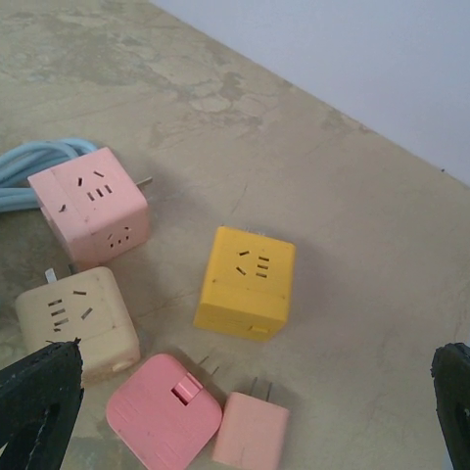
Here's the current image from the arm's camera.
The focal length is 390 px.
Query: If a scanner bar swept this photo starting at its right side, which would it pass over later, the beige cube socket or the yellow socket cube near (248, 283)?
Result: The beige cube socket.
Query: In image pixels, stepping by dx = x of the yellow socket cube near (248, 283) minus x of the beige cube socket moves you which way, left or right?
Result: Right.
